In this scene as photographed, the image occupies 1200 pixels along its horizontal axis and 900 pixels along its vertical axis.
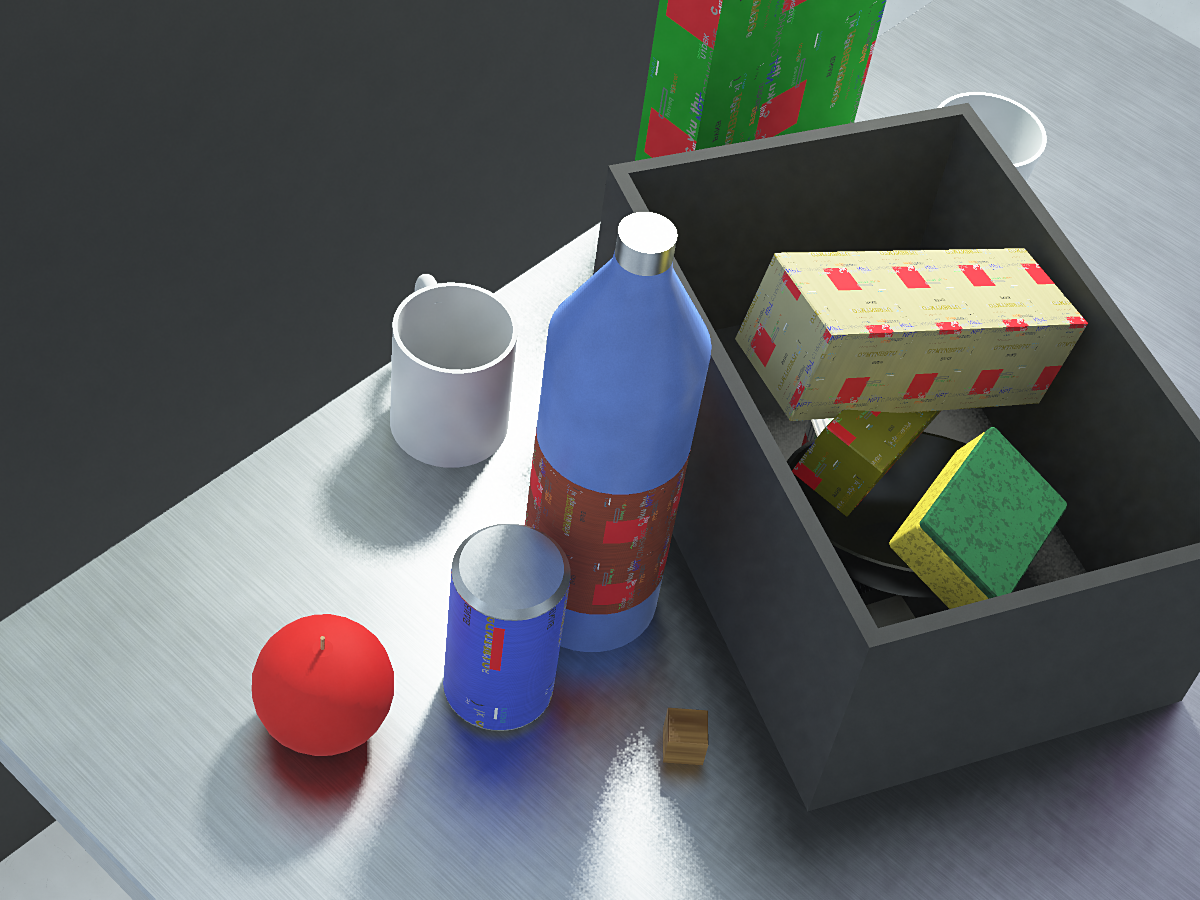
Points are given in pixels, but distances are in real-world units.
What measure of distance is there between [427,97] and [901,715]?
3.072 ft

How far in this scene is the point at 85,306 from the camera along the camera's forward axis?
1.583 m

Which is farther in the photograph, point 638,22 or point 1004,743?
point 638,22

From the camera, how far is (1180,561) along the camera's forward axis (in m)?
1.029

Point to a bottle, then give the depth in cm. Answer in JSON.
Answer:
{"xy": [618, 432], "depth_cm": 99.8}

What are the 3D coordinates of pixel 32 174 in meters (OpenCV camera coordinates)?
(-0.434, -0.211, 1.444)

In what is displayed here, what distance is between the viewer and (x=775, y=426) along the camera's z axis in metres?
1.287

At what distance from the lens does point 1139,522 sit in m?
1.163

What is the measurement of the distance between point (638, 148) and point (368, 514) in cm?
36.0

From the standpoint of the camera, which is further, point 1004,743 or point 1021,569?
point 1004,743

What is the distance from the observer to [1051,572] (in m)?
1.229

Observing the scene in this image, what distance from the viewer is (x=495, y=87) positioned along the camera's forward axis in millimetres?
1858

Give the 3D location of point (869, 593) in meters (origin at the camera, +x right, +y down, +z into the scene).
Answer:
(0.172, 0.091, 1.203)

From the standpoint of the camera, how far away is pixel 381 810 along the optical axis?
1.072 meters

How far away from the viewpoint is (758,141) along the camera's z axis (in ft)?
3.999

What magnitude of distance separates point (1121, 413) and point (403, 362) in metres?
0.445

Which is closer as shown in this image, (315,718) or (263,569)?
(315,718)

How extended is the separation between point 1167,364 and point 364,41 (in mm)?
744

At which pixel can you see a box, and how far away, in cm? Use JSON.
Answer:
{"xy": [907, 331], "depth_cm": 108.7}
